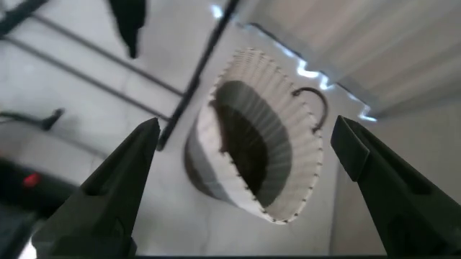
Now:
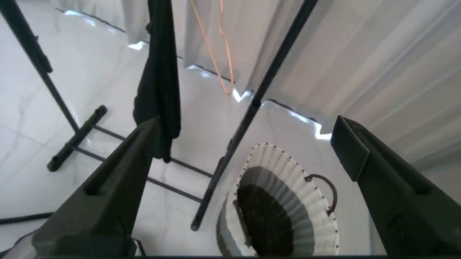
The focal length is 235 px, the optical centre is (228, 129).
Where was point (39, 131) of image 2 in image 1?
out of view
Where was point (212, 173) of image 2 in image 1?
[182, 91]
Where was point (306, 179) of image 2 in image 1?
[294, 94]
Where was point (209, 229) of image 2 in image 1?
[175, 150]
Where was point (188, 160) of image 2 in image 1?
[156, 74]
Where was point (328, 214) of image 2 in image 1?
[314, 133]
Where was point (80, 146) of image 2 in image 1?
[12, 36]
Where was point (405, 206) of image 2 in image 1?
on the gripper
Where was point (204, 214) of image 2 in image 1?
[171, 134]
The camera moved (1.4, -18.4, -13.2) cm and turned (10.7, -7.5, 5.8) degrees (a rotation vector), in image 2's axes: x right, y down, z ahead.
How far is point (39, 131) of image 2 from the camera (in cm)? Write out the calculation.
In image 1: out of view, so can't triangulate
Depth ≈ 115.5 cm
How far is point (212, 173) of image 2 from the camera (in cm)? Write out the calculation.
In image 1: (182, 91)
Lens distortion: small
Corrected for the turn = (182, 91) rotated by (-10.7, 7.5, -5.8) degrees = (212, 139)
Parallax in y = 139 − 173 = -34 px
Pixels from centre = 139 − 129 = 10 px
Depth = (focal length × move down − pixels from centre × move ahead) / parallax = (235 × (-18.4) − 10 × (-13.2)) / (-34) = (-4324 − (-132)) / (-34) = -4192 / (-34) = 123.3 cm
